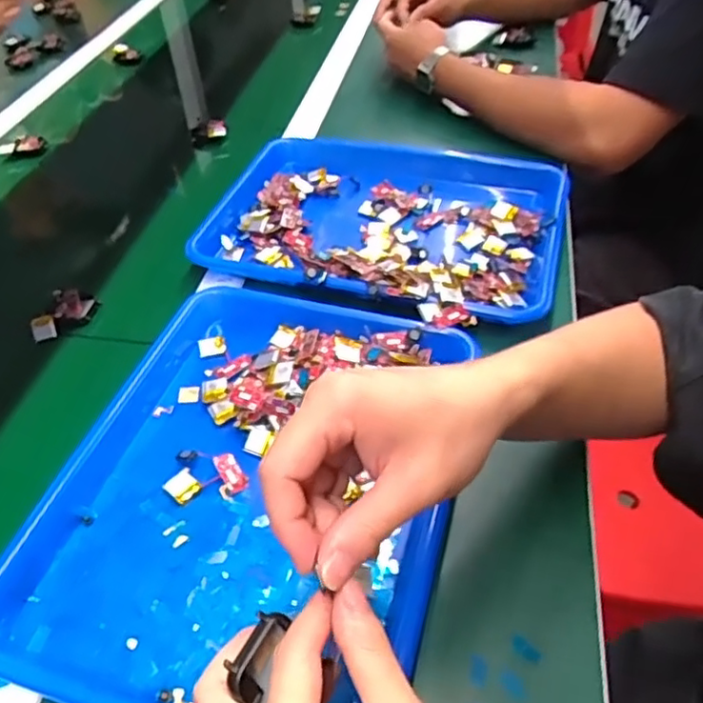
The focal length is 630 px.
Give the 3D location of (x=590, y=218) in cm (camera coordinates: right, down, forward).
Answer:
(32.6, -18.2, 89.4)

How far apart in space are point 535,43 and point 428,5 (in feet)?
0.592

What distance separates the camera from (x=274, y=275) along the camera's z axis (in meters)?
0.566

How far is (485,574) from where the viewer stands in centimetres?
39.0

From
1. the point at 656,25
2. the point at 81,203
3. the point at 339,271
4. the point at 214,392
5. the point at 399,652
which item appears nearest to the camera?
the point at 399,652

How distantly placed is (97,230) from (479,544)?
1.200m

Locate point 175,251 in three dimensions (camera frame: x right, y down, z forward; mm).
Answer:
(-460, -259, 1610)

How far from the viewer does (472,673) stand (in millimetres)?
347

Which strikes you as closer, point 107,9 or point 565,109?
point 565,109

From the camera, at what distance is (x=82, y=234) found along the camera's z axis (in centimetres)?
133.6

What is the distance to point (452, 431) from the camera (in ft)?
0.877

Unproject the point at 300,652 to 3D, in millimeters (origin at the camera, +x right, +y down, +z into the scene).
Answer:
(-20, 117, 239)

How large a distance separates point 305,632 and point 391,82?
30.32 inches

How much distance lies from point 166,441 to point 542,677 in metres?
0.288

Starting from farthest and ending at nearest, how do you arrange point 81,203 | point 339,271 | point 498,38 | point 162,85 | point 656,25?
point 162,85, point 81,203, point 498,38, point 656,25, point 339,271

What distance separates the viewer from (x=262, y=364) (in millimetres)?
475

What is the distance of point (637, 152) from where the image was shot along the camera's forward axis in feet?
2.280

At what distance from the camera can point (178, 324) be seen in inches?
20.25

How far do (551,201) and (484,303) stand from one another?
7.88 inches

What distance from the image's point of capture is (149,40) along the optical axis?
4.820 feet

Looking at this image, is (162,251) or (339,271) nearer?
(339,271)

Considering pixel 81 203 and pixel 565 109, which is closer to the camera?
pixel 565 109

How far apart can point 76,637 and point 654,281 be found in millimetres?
871
